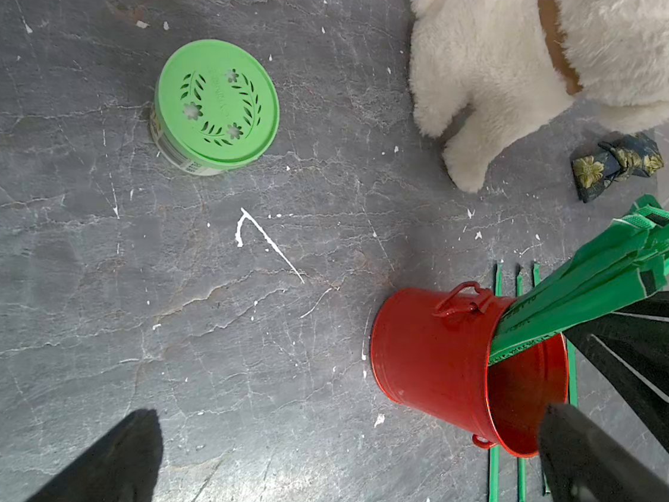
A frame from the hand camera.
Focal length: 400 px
**To grasp the green-lidded jar, what opening width is needed? Answer in a sentence.**
Side to side, the width of the green-lidded jar is about 67 mm.

**Camera-to-cream plush dog range? Answer in a sentence.**
The cream plush dog has a depth from the camera of 269 mm.

**Which of the container @ (434, 329) and the green-lidded jar is at the front, depth-wise? Answer in a sentence.**
Looking at the container @ (434, 329) and the green-lidded jar, the camera sits closer to the green-lidded jar.

